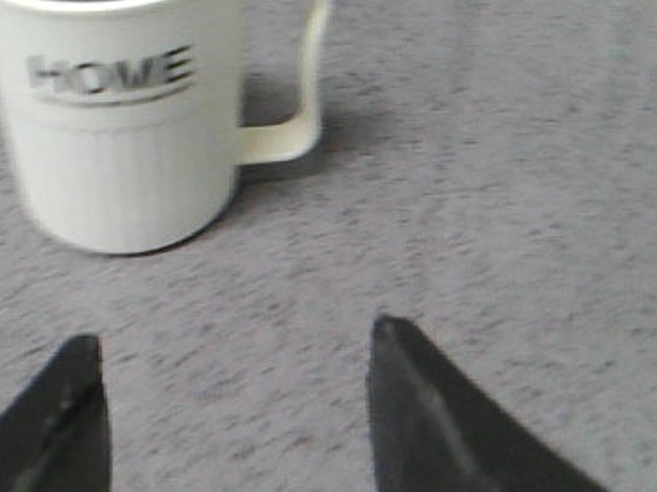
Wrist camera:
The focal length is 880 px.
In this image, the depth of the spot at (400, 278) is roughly 29 cm.
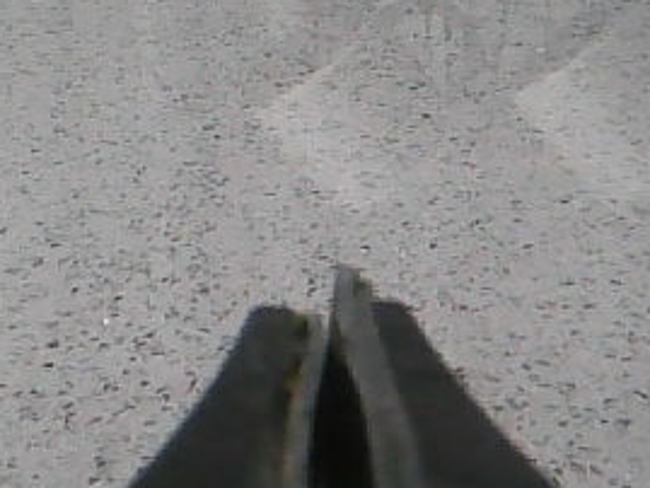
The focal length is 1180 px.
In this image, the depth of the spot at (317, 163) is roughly 34 cm.
